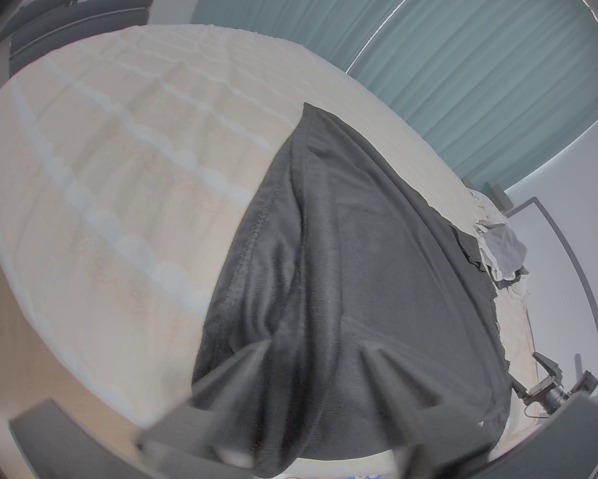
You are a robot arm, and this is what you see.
(1) How far does the camera sit from the spot at (158, 383)?
Solution: 6.7 cm
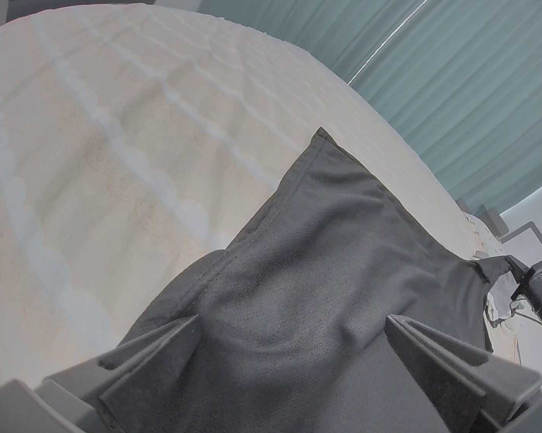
(2) How far does the camera sit from the spot at (431, 105)?
Solution: 104.1 cm
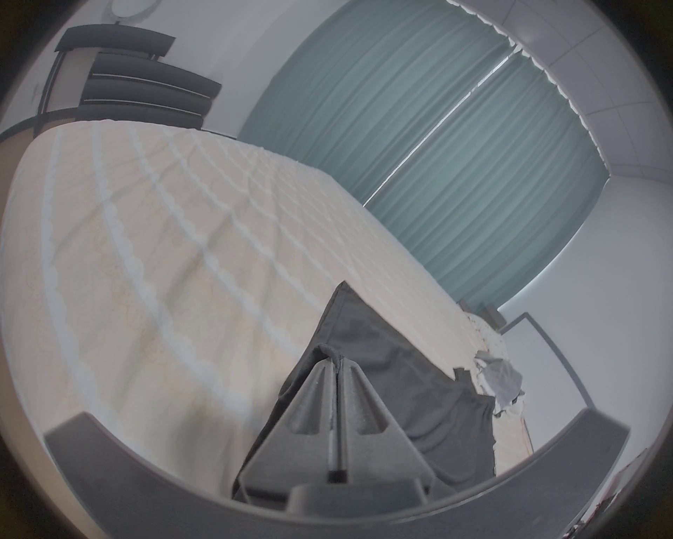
(3) How far does the camera sit from the spot at (178, 235)?
Solution: 15.7 cm
